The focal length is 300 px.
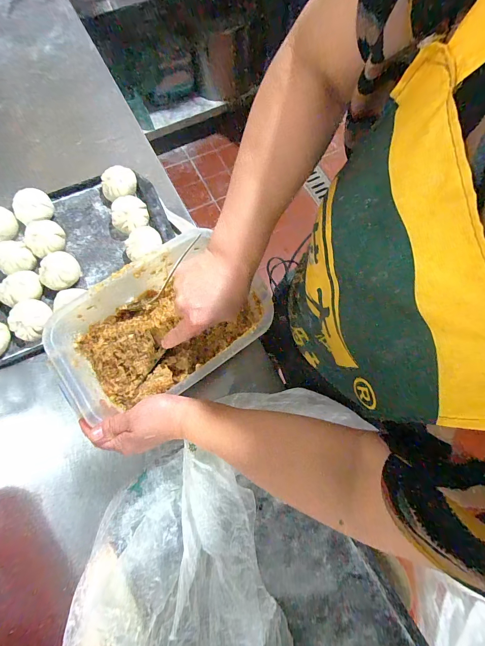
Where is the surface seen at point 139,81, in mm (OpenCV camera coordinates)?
(-416, -974, 1222)

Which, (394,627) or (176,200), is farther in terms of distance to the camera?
(176,200)

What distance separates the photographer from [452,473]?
0.601 ft

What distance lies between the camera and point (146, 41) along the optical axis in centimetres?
108.5

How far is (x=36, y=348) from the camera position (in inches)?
20.75

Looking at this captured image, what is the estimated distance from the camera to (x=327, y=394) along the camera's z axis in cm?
44.5

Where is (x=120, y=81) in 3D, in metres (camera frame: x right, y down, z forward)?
(-0.480, -0.950, 1.190)

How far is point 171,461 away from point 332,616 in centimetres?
28.1

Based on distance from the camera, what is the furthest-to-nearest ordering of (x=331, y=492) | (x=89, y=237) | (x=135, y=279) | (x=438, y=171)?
(x=89, y=237) → (x=135, y=279) → (x=331, y=492) → (x=438, y=171)

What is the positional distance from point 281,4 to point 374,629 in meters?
1.790

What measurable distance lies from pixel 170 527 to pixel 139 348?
0.238 meters

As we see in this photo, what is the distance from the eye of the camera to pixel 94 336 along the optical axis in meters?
0.461

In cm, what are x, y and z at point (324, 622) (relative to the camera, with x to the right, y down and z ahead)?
(10.4, 37.8, 38.2)

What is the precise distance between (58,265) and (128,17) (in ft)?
3.255

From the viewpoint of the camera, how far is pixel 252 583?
1.149ft

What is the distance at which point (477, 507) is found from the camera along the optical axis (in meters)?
0.163

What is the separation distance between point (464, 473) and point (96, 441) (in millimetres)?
340

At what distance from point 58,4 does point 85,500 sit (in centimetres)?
116.7

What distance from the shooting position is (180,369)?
0.400 meters

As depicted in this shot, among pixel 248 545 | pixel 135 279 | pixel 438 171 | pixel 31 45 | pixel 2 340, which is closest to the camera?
pixel 438 171

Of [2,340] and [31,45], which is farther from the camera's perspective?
[31,45]

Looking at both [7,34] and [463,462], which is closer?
[463,462]

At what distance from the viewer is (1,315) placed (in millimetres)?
548
